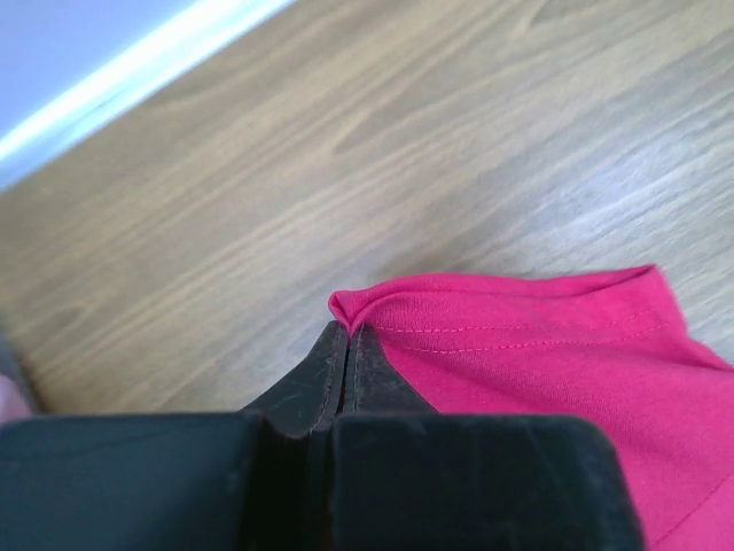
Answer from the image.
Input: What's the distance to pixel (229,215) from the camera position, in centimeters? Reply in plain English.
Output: From where the picture was taken, pixel (229,215) is about 20.7 cm away.
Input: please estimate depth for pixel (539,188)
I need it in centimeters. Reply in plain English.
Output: From where the picture was taken, pixel (539,188) is about 18.8 cm away.
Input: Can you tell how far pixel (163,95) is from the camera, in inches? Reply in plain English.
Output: In this image, the depth of pixel (163,95) is roughly 8.3 in.
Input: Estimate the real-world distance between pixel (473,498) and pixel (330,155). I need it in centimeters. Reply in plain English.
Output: Going straight from pixel (473,498) to pixel (330,155) covers 18.6 cm.
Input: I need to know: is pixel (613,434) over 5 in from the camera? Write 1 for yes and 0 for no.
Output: 1
